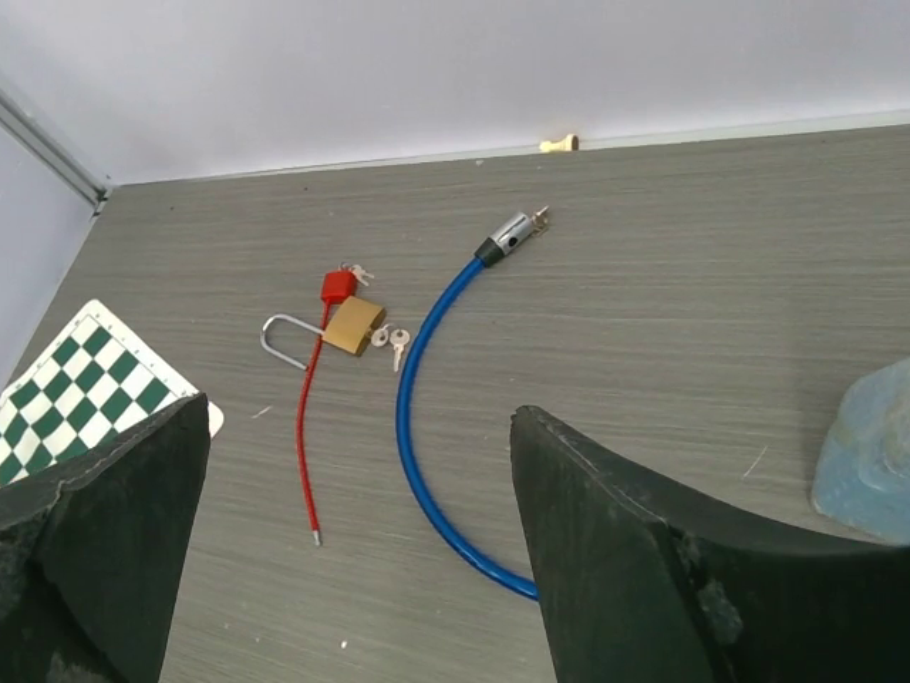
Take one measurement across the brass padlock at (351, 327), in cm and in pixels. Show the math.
Real size ~ 5.4 cm
Edge pixels: (340, 347), (367, 302)
Apparent size = sqrt((367 - 340)**2 + (347 - 302)**2) = 52 px
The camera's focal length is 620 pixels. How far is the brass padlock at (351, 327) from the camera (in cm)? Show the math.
Depth = focal length * real size / apparent size = 620 * 5.4 / 52 = 64.4 cm
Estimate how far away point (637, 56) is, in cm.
55.8
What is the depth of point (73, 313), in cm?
84.5
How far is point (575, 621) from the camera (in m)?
0.103
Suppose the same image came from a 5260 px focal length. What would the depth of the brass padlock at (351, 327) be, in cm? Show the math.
Depth = focal length * real size / apparent size = 5260 * 5.4 / 52 = 546.2 cm
